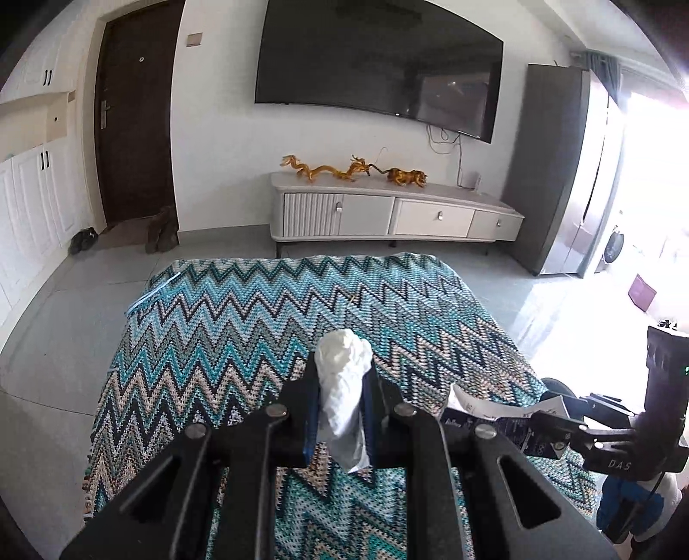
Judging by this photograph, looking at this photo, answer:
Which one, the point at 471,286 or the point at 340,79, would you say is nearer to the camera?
the point at 340,79

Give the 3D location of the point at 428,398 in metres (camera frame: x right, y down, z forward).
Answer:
(0.103, 0.127, 0.282)

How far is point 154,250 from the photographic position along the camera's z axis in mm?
1333

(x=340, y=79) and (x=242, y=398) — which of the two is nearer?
(x=242, y=398)

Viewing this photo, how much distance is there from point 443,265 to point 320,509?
0.508 m

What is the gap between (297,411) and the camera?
79 millimetres

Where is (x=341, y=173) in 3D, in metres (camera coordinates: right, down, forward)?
(0.002, -0.644, 1.362)

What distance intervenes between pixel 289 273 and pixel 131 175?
211.6cm

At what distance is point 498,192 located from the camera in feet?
6.028

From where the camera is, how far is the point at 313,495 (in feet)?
0.604

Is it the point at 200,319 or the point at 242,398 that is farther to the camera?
the point at 200,319

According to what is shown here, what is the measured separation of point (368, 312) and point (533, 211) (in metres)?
1.977

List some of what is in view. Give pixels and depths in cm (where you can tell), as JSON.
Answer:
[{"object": "crumpled white tissue", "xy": [342, 388], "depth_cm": 9.3}, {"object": "zigzag blanket", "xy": [241, 336], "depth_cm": 32.9}, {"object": "white TV cabinet", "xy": [396, 216], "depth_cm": 141.2}, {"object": "small twig-like scrap", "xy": [354, 298], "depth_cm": 42.2}, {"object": "carton", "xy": [495, 414]}, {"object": "thin blue strip", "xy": [147, 297], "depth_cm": 34.0}]

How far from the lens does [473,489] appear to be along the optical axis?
51mm

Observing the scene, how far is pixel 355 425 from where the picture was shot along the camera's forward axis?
9.2 centimetres

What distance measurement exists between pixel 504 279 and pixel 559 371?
0.796m

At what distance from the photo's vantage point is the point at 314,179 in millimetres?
1275

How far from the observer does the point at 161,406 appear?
223 millimetres
